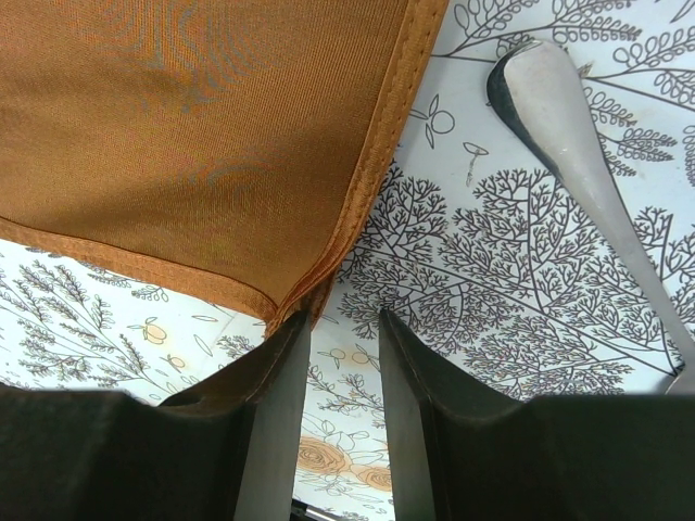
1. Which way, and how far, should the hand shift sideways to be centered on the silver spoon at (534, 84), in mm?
right: 43
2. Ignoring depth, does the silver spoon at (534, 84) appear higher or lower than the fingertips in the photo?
higher
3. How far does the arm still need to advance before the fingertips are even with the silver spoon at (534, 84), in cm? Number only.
1.0
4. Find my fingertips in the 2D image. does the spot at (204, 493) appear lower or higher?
lower
